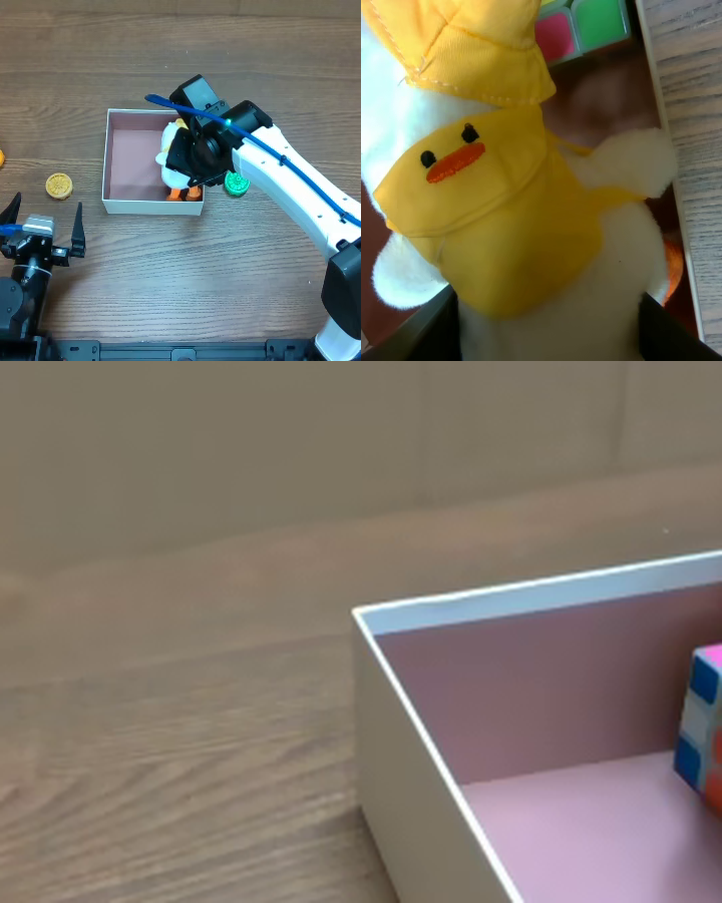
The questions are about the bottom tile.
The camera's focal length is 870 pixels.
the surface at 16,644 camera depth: 19.3 inches
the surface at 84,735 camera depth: 16.2 inches
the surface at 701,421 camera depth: 26.8 inches
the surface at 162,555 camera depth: 23.3 inches
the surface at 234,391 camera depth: 22.3 inches
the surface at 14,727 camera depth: 16.4 inches
